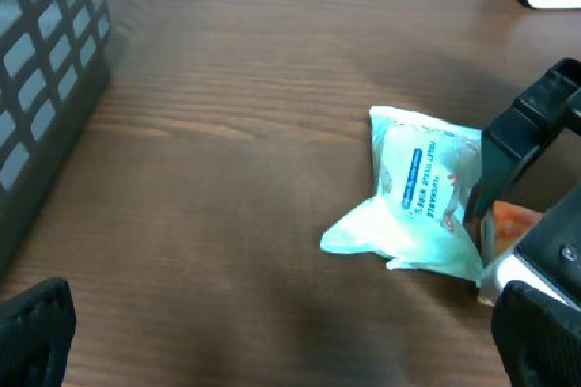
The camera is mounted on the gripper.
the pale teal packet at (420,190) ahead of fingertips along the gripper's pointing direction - 12.8 cm.
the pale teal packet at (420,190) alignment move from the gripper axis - 7.4 cm right, then 5.0 cm down.
